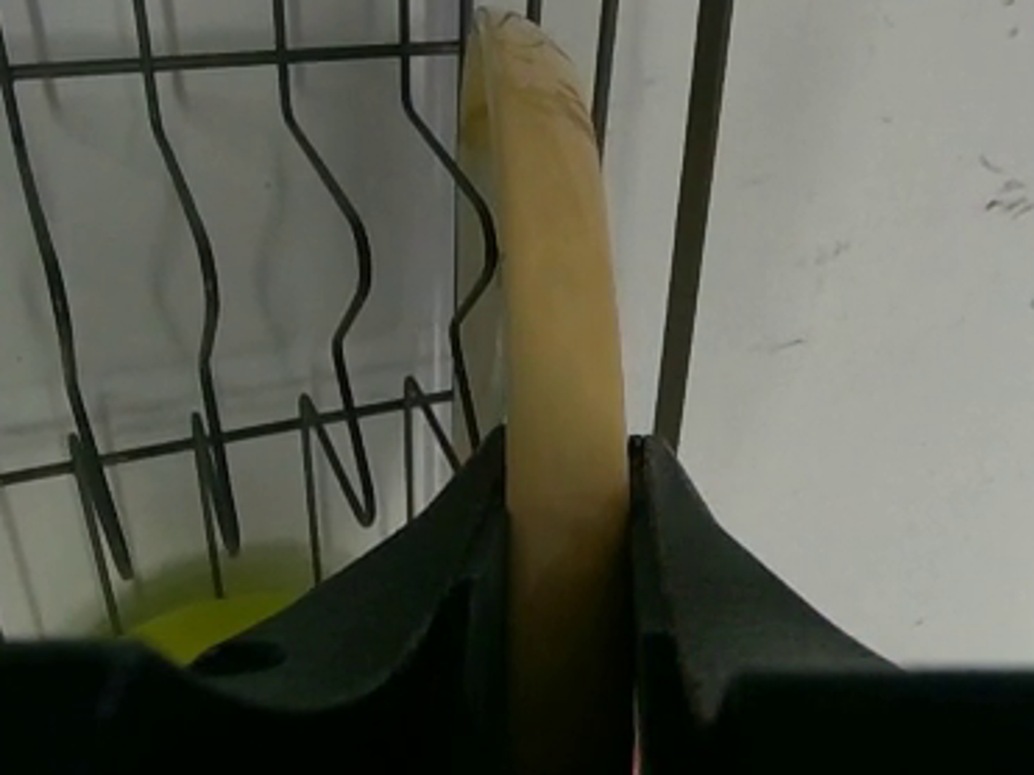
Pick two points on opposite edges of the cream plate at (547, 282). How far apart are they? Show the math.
Actual size ≈ 1.3 cm
Edges: (505, 497), (628, 489)
Size in the image = √((628 - 505)² + (497 - 489)²) = 123 px
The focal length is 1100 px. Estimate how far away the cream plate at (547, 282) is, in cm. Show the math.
Depth = focal length × actual size / size in the image = 1100 × 1.3 / 123 = 11.6 cm
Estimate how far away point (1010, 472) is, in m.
0.53
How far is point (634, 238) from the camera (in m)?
0.36
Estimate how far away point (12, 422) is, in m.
0.30
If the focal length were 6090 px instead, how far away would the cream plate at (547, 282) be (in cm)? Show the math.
Depth = focal length × actual size / size in the image = 6090 × 1.3 / 123 = 64.4 cm
